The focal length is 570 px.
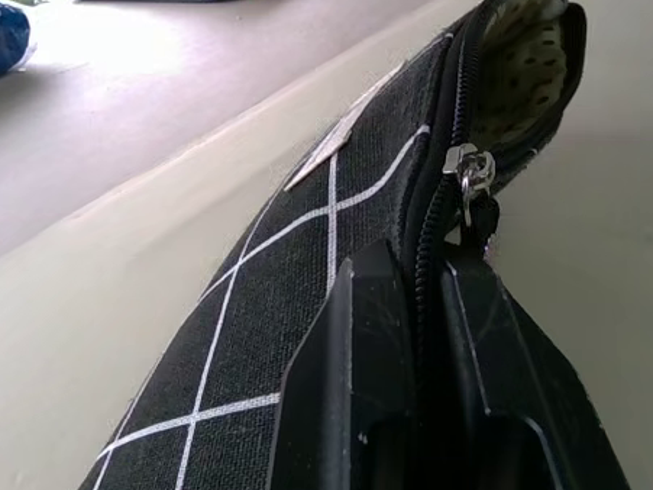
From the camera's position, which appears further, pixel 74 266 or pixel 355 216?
pixel 74 266

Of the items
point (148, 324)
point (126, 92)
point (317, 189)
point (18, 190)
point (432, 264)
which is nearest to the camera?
point (432, 264)

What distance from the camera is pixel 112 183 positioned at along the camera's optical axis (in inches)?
9.88

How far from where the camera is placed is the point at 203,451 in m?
0.108

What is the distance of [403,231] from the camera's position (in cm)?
9.6

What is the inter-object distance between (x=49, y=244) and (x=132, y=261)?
3.9 centimetres

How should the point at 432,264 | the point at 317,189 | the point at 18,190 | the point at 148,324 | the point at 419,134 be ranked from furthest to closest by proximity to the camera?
the point at 18,190
the point at 148,324
the point at 317,189
the point at 419,134
the point at 432,264

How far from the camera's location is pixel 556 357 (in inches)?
2.68

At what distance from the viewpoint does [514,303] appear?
7.4 centimetres

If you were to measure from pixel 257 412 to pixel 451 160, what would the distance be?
58mm

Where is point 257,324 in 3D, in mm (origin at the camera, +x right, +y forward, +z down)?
(-14, 122, 17)

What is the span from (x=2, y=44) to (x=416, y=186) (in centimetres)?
36.4

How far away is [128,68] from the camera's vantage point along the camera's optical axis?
0.361m

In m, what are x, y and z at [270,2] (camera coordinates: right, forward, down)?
(-0.043, 0.435, -0.186)

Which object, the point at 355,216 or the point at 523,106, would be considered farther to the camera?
the point at 523,106

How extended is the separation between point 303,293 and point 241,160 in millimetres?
146

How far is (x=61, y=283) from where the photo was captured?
202mm

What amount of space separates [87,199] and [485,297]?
8.21 inches

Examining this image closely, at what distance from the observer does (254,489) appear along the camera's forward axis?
96mm

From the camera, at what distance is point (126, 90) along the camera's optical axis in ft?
1.085

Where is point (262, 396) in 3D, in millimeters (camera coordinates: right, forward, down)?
(-12, 107, 28)

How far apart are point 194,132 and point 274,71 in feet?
0.237

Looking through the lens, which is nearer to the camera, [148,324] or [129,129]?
[148,324]
